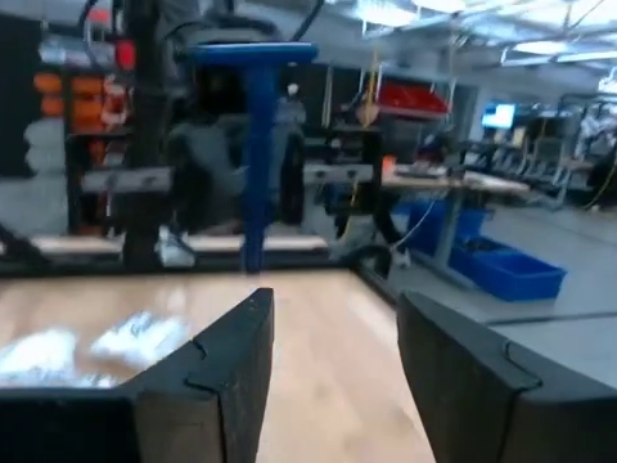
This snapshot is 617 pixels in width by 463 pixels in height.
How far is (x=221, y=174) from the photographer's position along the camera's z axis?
0.708 ft

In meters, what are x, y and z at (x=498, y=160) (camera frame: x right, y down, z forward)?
(2.524, -0.952, 5.630)

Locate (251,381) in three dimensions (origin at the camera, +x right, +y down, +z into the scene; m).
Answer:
(-0.011, 0.028, 0.076)

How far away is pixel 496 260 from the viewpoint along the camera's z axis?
3178 mm

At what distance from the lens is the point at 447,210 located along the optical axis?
3192 millimetres

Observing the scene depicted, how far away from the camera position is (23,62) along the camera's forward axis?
3.430 metres

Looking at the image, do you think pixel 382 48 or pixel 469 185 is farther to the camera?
pixel 382 48

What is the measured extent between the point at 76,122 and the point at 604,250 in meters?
5.011

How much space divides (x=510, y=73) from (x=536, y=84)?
38.8 cm

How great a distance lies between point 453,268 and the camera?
329.5 centimetres

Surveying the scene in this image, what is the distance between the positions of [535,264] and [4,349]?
339.2cm

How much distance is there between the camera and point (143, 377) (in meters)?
0.061

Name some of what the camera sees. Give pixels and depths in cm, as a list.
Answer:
- held razor (256,153): 16.7 cm

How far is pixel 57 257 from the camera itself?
61.1cm

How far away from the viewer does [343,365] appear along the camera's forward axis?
480 mm

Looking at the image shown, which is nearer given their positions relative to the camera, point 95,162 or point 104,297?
point 95,162

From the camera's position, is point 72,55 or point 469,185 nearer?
point 72,55

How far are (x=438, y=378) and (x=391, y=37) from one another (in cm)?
587.1
